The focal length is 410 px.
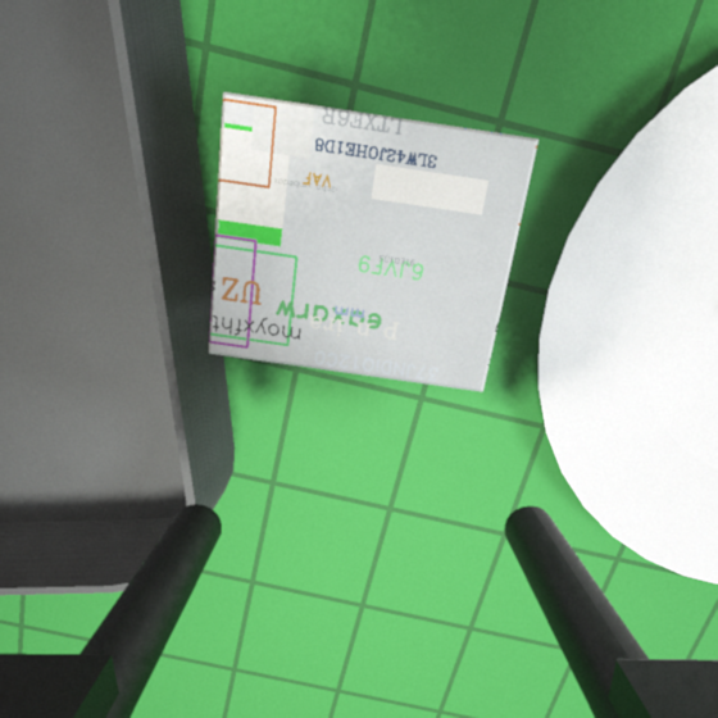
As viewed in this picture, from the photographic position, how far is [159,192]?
0.128m

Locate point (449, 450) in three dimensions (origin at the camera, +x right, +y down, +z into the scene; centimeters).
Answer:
(4.1, 4.2, 18.6)

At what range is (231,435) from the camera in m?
0.184

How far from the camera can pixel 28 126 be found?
0.156 metres

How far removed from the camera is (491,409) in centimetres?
18.1

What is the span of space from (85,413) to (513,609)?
0.226 m

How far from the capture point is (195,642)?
21.4cm

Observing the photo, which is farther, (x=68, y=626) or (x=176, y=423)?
(x=68, y=626)

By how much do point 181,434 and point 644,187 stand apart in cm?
18.5

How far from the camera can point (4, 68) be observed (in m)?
0.151

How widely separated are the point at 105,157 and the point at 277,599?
213 millimetres

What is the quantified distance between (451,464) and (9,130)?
0.225 meters

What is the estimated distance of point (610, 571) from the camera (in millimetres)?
199

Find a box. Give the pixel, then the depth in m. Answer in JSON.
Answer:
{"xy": [363, 240], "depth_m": 0.095}

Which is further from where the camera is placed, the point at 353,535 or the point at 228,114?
the point at 353,535

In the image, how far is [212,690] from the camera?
0.221 meters

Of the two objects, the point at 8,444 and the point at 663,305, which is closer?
the point at 663,305

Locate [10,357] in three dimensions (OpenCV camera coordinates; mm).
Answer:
(-151, -1, 177)
